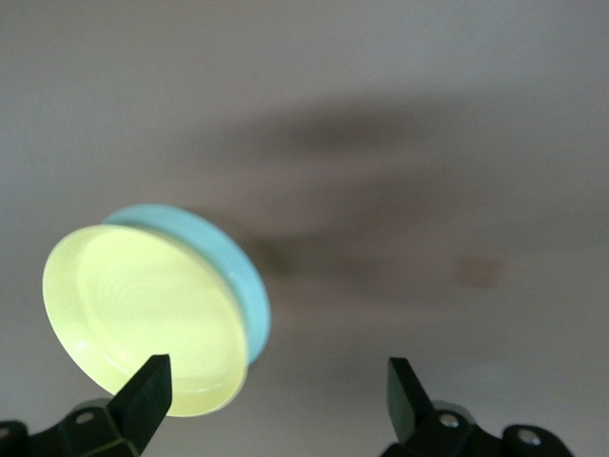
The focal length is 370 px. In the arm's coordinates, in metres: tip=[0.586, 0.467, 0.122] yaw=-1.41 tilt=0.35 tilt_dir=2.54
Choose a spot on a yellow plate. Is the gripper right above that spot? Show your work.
Yellow plate: pixel (129, 294)
Spot straight below the gripper: (331, 251)
Error right in the picture ~ -0.155 m
Error up in the picture ~ -0.037 m
Picture right, in the arm's axes = (cos(yaw), sin(yaw)) = (cos(-1.41), sin(-1.41)) = (0.160, -0.987)
Picture up, in the arm's axes = (-sin(yaw), cos(yaw)) = (0.987, 0.160)
Move = error right * picture right + error up * picture up = -0.155 * (0.160, -0.987) + (-0.037) * (0.987, 0.160) = (-0.061, 0.147) m
Goal = tip + move = (0.586, 0.467) + (-0.061, 0.147) = (0.525, 0.614) m
Length of the move = sqrt((-0.061)**2 + 0.147**2) = 0.159 m
Lined up (within 0.02 m)? 0.159 >= 0.02, so no
